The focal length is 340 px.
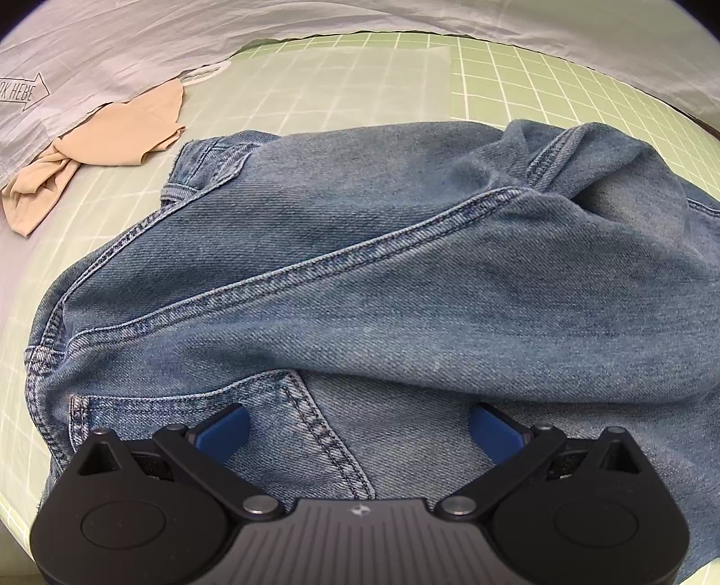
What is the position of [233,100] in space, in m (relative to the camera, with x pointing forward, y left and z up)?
(0.274, 0.134, 0.237)

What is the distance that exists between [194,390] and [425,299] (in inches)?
4.46

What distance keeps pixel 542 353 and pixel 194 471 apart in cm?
12.0

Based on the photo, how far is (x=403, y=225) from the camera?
0.433ft

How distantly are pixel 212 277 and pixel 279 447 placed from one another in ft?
0.274

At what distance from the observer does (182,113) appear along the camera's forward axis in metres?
0.281

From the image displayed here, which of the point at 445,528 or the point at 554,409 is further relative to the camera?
the point at 554,409

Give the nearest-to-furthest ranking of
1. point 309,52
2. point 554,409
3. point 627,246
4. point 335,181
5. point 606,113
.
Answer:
point 627,246 < point 554,409 < point 335,181 < point 606,113 < point 309,52

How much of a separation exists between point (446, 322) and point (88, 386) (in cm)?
19.1

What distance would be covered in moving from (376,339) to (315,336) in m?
0.024

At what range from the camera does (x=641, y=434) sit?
0.378 feet

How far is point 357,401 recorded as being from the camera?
0.451 ft

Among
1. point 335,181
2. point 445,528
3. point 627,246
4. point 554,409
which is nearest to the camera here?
point 445,528

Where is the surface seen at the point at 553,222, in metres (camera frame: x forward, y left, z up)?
(0.110, -0.074, 0.041)

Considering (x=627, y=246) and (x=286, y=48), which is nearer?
(x=627, y=246)

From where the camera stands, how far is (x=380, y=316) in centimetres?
13.4

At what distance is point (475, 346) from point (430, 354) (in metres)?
0.017

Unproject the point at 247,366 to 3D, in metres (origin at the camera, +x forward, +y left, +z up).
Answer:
(0.141, 0.050, -0.017)

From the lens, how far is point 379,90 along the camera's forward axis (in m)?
0.253

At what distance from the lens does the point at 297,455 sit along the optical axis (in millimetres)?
136

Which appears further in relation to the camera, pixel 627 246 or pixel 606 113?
pixel 606 113

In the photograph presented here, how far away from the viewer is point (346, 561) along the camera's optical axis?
0.046 meters

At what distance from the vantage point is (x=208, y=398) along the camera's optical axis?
0.143 meters
